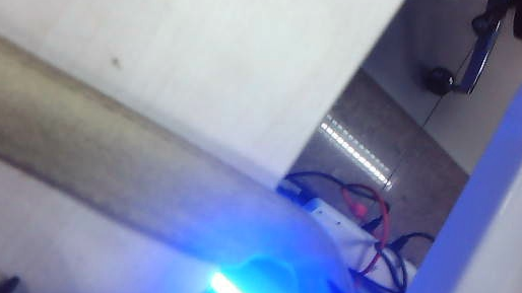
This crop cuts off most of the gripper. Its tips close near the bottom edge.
What is the up/down distance the TCP must travel in the tool frame to align with the strap near [64, 132]?
1.5 centimeters up
